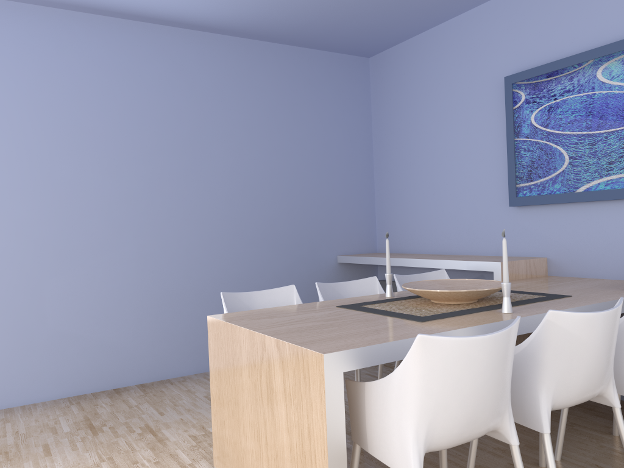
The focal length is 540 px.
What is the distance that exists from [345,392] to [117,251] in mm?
1912

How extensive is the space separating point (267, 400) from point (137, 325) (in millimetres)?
2309

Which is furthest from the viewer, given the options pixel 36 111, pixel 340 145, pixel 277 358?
pixel 340 145

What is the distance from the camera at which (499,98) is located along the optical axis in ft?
12.7

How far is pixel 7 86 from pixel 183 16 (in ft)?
4.28

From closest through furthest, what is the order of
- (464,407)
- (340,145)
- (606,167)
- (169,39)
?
(464,407)
(606,167)
(169,39)
(340,145)

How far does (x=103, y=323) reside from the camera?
153 inches

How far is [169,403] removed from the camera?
11.6ft

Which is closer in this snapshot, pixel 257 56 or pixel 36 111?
pixel 36 111

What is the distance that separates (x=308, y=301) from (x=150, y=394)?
1583 mm

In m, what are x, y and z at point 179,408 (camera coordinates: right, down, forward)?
(-0.84, 1.10, 3.41)

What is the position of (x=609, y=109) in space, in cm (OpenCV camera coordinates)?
(173, -72, 314)

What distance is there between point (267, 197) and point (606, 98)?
8.44 feet

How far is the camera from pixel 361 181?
5.08 m

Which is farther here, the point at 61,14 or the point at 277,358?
the point at 61,14

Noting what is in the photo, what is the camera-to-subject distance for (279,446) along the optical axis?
1918mm

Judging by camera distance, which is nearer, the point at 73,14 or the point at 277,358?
the point at 277,358

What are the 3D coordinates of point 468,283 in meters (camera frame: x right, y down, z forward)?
(0.81, 0.25, 2.79)

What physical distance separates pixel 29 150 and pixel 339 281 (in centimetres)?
271

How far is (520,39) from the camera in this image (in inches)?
146

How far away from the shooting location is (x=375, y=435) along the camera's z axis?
1693mm

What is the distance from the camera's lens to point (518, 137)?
3680 millimetres

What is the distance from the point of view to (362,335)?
1897mm
